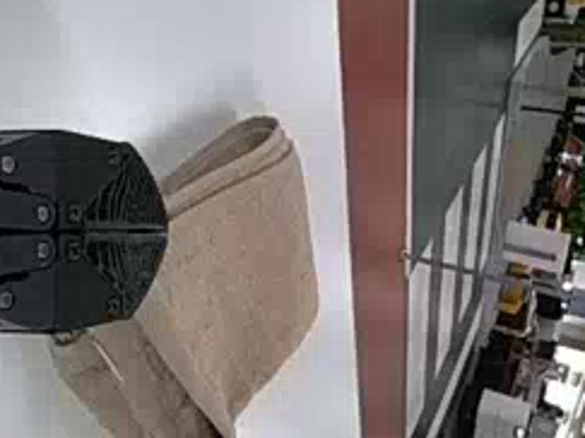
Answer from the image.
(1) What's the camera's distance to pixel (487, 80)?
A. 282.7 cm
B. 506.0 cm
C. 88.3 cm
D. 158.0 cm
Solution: B
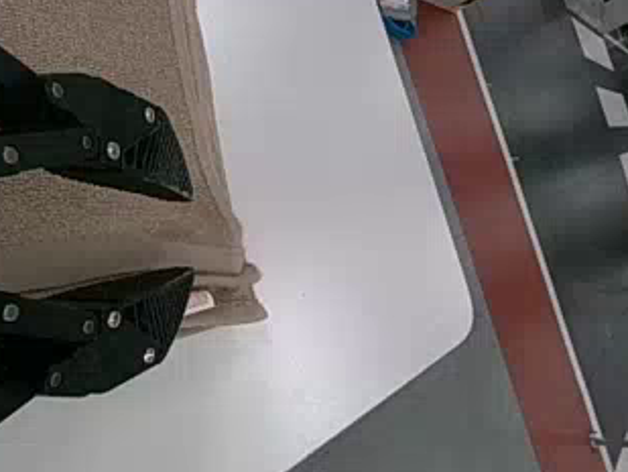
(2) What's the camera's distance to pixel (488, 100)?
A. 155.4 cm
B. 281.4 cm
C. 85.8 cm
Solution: B
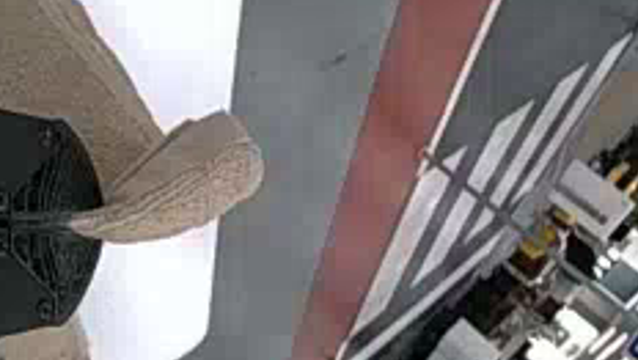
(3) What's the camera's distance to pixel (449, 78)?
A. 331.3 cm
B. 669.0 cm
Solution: A
